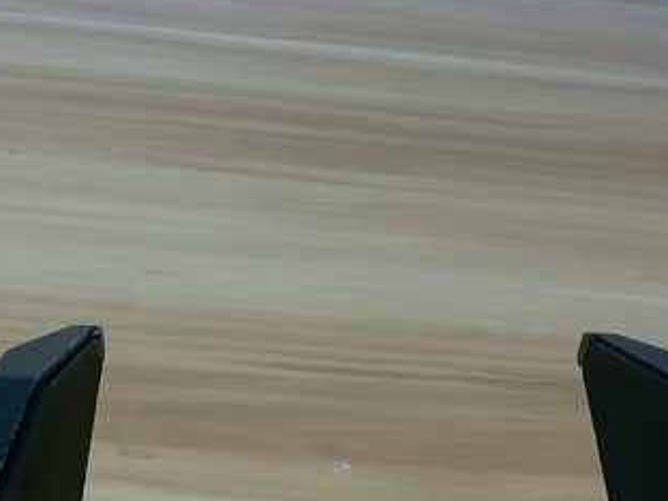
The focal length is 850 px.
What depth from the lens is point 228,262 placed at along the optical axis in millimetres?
310

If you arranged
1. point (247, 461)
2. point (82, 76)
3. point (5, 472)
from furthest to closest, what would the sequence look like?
1. point (82, 76)
2. point (247, 461)
3. point (5, 472)

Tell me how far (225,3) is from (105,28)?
0.074 metres

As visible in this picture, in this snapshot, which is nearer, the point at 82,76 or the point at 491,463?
the point at 491,463

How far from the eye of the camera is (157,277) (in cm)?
29.6

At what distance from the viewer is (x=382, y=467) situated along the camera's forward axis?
9.26 inches

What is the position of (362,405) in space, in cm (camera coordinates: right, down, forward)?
(0.9, 4.7, 25.4)

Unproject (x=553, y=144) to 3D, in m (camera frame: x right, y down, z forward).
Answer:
(0.103, -0.050, 0.414)

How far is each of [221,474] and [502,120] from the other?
25.9cm

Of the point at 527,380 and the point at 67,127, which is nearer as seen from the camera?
the point at 527,380

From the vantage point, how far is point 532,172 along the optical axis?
1.285 feet

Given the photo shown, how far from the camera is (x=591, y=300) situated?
32.3 centimetres

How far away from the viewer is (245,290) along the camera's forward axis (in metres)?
0.296

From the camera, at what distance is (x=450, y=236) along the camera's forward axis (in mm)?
342

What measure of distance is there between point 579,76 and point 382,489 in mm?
312

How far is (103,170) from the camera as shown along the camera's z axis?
349mm

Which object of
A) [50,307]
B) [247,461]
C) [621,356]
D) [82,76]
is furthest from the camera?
[82,76]

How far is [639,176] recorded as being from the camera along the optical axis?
1.321ft

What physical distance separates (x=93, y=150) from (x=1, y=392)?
27.5cm

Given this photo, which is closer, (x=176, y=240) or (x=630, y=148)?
(x=176, y=240)

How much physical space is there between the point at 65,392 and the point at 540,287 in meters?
0.247

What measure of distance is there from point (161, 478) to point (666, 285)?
0.719 ft

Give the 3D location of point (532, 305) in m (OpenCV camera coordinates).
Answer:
(0.072, 0.020, 0.315)
